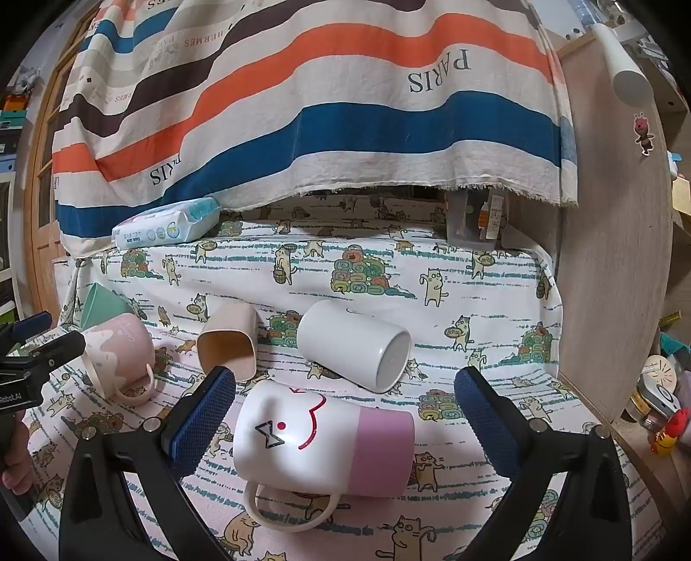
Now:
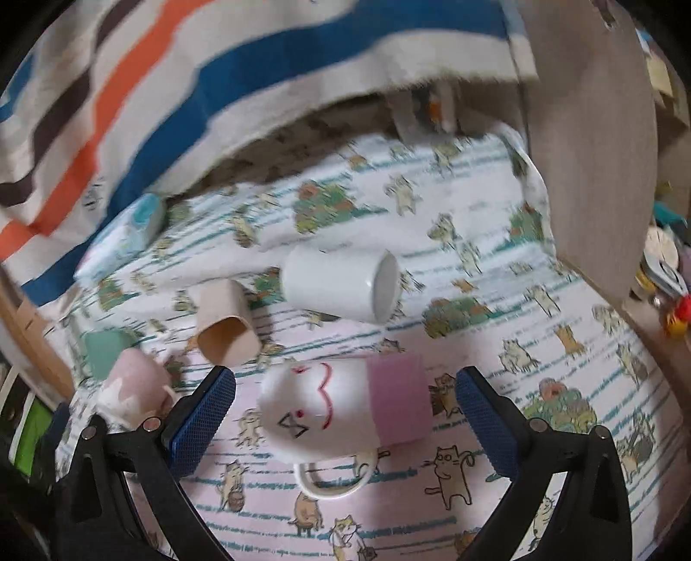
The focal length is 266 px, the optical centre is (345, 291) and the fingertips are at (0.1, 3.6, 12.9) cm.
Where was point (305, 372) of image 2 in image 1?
[300, 394]
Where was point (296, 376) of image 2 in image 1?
[290, 394]
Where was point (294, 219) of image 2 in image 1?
[331, 276]
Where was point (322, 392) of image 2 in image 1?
[311, 414]
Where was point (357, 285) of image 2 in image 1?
[369, 349]
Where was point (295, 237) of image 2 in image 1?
[326, 292]
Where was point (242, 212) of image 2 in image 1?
[289, 249]
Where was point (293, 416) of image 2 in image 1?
[274, 426]
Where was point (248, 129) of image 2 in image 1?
[325, 179]
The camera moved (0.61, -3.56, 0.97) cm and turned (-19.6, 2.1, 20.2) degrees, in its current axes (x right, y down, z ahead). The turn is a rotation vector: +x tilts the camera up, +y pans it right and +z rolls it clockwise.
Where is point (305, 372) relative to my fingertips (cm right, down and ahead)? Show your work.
Match in image 1: (300, 394)
Lens distortion: small
With the camera's turn undone = (300, 394) rotated by (19.6, -2.1, -20.2) degrees = (314, 310)
Disparity in y = 310 - 372 = -62 px
Pixels from centre = 310 - 291 = 19 px
Depth = (focal length × move down - pixels from centre × move ahead) / disparity = (266 × (-3.56) - 19 × 0.97) / (-62) = (-946.96 - 18.43) / (-62) = -965.39 / (-62) = 15.6 cm
Right of the camera ≈ -2.5 cm
Down from the camera ≈ 5.0 cm
From the fingertips = (right, down, depth) - fingertips = (-2.5, 5.0, 15.6) - (0.1, 3.6, 12.9) = (-2.6, 1.4, 2.7) cm
Would the fingertips close on that exact spot? no
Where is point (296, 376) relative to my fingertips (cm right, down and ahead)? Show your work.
Match in image 1: (290, 394)
Lens distortion: small
With the camera's turn undone = (290, 394) rotated by (19.6, -2.1, -20.2) degrees = (306, 313)
Disparity in y = 313 - 376 = -63 px
Pixels from centre = 313 - 291 = 22 px
Depth = (focal length × move down - pixels from centre × move ahead) / disparity = (266 × (-3.56) - 22 × 0.97) / (-63) = (-946.96 - 21.34) / (-63) = -968.3 / (-63) = 15.4 cm
Right of the camera ≈ -3.0 cm
Down from the camera ≈ 5.2 cm
From the fingertips = (right, down, depth) - fingertips = (-3.0, 5.2, 15.4) - (0.1, 3.6, 12.9) = (-3.1, 1.6, 2.5) cm
Would the fingertips close on that exact spot? no
